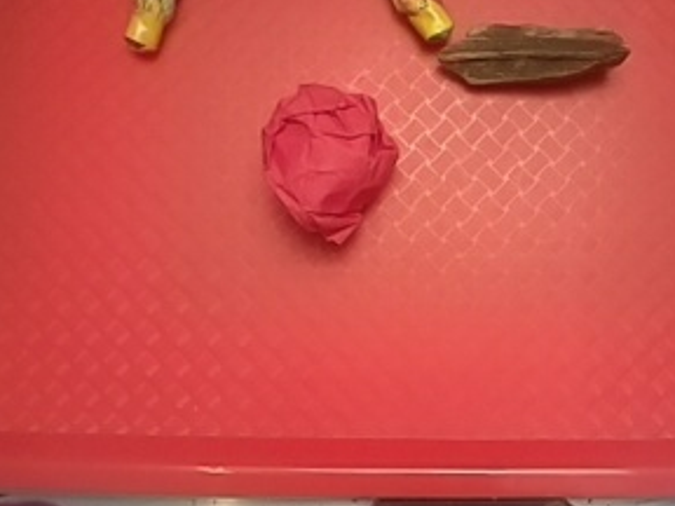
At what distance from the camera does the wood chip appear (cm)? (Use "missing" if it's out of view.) 28.4cm
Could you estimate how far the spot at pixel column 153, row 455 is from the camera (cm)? 28.5cm
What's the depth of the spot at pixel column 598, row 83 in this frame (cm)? 29.6cm
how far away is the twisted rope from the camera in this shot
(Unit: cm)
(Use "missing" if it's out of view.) missing
